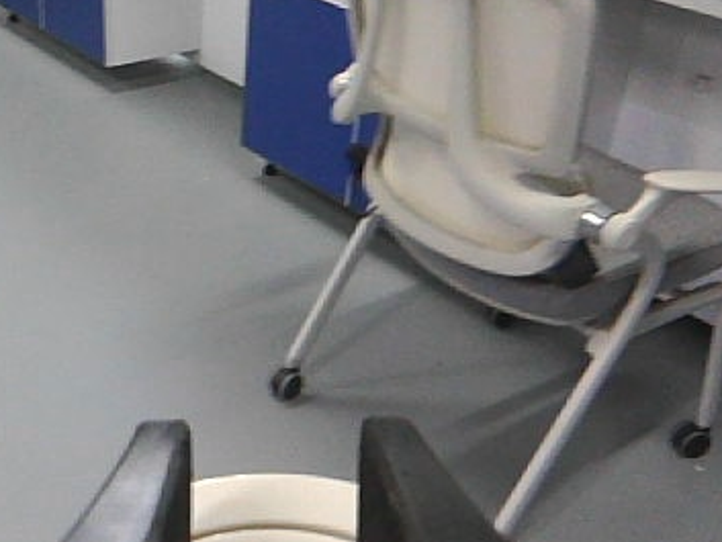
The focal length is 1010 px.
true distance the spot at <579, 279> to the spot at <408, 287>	0.8 m
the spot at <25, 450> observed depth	1.6 m
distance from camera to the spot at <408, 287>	2.1 m
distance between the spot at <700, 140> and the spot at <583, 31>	1.0 m
